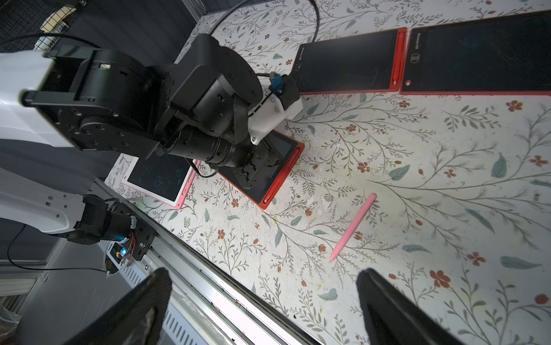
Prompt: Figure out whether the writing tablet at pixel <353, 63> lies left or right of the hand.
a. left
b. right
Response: b. right

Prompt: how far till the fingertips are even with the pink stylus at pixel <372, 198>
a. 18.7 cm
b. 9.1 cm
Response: a. 18.7 cm

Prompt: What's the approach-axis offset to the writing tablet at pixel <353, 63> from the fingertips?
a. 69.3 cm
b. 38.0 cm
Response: b. 38.0 cm

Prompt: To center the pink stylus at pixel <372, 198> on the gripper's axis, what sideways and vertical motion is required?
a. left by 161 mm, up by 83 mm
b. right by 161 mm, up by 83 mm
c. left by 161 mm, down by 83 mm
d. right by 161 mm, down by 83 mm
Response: d. right by 161 mm, down by 83 mm

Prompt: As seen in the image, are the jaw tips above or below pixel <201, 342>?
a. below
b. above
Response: b. above

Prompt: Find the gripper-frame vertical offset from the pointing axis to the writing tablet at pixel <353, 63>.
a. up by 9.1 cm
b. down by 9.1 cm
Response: a. up by 9.1 cm

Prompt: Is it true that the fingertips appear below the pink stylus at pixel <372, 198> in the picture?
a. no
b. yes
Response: b. yes

